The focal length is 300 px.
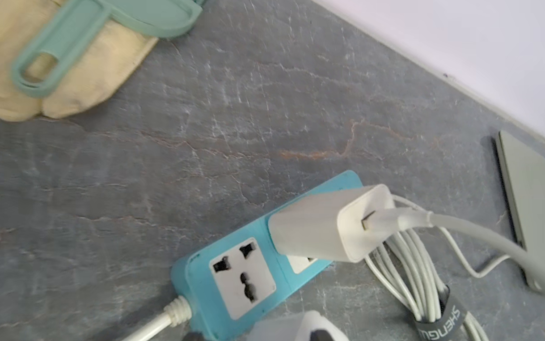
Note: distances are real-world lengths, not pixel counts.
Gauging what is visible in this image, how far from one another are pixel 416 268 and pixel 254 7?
26.2 cm

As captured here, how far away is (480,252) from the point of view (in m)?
0.37

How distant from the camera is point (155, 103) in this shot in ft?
0.69

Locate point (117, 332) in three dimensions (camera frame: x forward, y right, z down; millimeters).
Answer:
(158, -86, 84)

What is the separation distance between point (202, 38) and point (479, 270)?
373 millimetres

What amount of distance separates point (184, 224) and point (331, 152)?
0.16 meters

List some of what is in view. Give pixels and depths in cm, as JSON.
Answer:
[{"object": "blue power strip", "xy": [199, 284], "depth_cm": 16.0}]

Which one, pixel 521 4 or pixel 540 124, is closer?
pixel 521 4

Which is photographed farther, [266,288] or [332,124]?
[332,124]

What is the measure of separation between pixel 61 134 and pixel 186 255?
0.335ft

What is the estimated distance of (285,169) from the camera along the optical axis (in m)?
0.25

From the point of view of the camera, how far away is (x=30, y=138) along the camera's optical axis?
0.16m

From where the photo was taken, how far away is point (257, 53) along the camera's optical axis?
27.9 centimetres

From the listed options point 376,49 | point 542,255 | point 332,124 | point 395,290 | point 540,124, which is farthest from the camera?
point 540,124

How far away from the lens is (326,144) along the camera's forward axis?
0.29 meters

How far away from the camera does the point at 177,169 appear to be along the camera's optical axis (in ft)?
0.67

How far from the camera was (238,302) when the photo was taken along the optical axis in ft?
0.56

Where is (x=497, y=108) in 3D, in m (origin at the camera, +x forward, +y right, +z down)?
(0.525, 0.364, -0.094)
